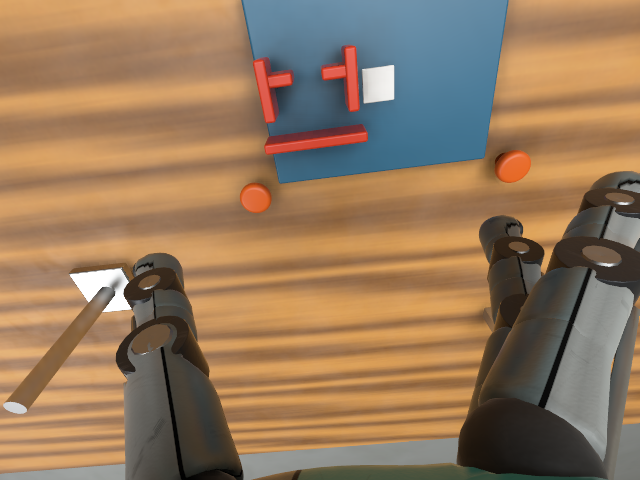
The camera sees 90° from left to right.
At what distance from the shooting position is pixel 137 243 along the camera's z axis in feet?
1.09

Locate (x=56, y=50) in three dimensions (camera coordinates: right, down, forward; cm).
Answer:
(-19.6, -14.1, 23.9)

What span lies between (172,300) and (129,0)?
241 millimetres

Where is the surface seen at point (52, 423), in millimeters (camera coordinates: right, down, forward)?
(-424, 291, 511)

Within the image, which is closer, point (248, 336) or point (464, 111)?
point (464, 111)

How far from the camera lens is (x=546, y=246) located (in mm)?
342

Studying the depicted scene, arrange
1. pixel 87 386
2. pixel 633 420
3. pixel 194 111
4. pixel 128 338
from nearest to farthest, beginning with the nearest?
1. pixel 128 338
2. pixel 194 111
3. pixel 87 386
4. pixel 633 420

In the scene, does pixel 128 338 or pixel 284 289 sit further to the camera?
pixel 284 289

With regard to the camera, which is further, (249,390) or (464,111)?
(249,390)

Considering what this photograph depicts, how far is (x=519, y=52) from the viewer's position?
24.5 cm

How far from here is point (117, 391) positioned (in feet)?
1.54

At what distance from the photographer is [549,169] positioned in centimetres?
29.6

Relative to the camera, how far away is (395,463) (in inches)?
86.37

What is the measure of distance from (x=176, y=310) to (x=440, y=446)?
2514mm

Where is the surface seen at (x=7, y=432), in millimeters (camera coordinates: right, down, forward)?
(-508, 313, 523)

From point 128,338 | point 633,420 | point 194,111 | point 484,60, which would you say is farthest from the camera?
point 633,420

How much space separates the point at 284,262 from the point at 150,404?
11.09 inches

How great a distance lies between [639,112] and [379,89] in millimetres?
224

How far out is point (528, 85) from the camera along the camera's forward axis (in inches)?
10.13

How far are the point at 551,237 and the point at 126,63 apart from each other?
420 mm

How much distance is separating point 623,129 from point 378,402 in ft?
1.45

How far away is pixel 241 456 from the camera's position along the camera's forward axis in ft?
6.91

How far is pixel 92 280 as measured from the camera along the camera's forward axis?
0.34 meters
